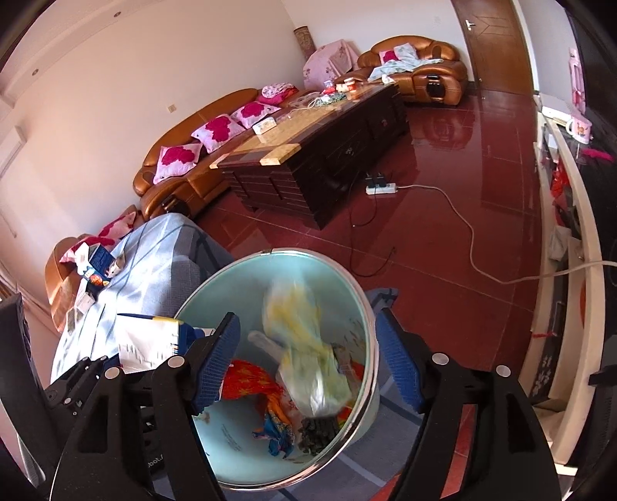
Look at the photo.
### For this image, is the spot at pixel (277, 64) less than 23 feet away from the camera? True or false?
True.

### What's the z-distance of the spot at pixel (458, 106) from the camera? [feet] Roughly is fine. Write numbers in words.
Six feet.

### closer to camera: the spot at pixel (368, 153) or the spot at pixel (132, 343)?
The spot at pixel (132, 343).

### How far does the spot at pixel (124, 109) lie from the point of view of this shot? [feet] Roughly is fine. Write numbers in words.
Six feet.

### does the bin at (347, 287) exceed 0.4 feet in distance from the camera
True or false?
True.

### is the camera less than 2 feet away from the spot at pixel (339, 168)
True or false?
False.

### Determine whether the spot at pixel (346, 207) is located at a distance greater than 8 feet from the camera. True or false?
False.

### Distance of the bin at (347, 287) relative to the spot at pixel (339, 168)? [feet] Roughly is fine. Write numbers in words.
Four feet.

